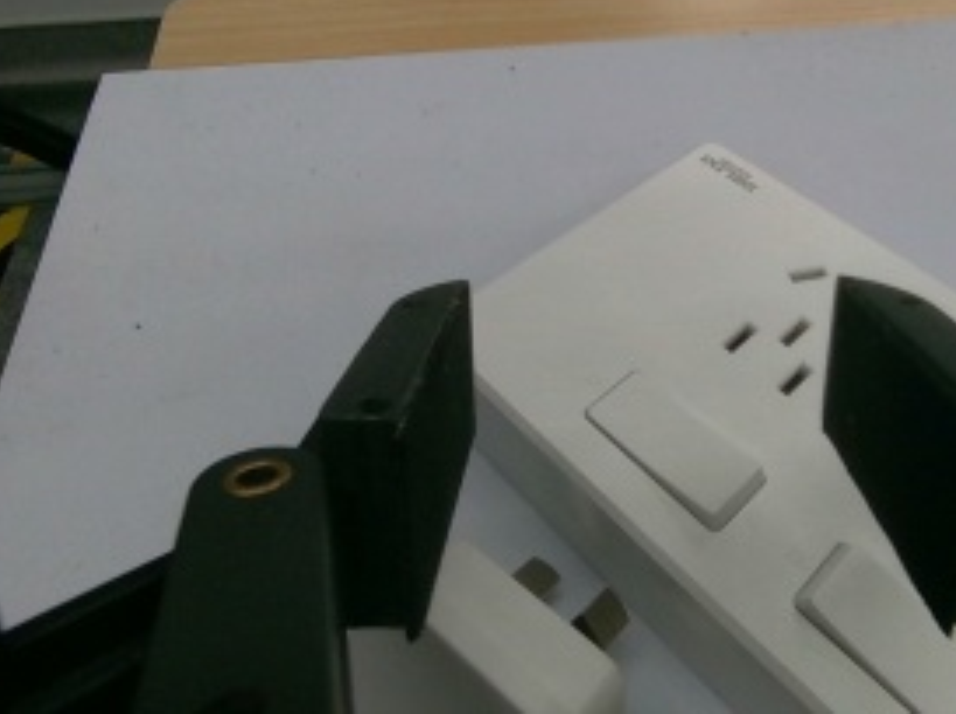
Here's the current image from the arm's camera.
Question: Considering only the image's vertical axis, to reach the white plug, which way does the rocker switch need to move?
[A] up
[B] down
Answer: [B] down

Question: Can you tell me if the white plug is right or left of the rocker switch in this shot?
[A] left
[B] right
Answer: [A] left

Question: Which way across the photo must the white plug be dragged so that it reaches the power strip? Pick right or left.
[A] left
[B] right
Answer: [B] right

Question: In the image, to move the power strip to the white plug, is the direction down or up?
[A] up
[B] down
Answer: [B] down

